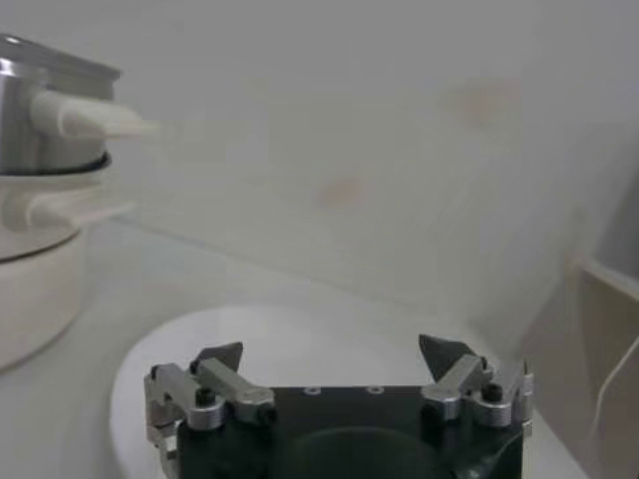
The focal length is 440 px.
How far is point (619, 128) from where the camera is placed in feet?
2.09

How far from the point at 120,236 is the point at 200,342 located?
0.947 feet

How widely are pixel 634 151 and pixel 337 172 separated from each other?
44.1cm

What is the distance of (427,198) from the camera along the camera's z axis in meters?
0.65

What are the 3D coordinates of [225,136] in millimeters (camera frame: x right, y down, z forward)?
(-136, -147, 624)

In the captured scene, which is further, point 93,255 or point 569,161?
point 569,161

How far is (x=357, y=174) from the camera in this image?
0.64 metres

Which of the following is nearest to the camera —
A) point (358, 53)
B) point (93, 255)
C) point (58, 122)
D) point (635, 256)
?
point (58, 122)

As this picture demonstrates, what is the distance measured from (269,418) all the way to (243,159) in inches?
20.69

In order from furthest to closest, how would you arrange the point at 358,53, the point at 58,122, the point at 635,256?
the point at 635,256, the point at 358,53, the point at 58,122

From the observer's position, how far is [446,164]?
2.094ft

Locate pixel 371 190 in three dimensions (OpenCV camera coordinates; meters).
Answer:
(0.076, -0.072, 0.644)

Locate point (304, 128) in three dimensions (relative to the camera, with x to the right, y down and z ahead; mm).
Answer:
(-22, -157, 622)

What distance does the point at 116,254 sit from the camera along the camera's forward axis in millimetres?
544

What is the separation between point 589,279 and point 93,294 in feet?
2.30

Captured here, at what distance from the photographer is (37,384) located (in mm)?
300

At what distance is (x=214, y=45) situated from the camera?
609 mm

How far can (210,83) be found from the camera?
62.0 centimetres

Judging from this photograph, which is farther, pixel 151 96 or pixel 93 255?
pixel 151 96

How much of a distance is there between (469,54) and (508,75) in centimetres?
6.4

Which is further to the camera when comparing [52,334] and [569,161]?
[569,161]

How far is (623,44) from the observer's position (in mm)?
608

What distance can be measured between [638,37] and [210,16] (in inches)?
23.33
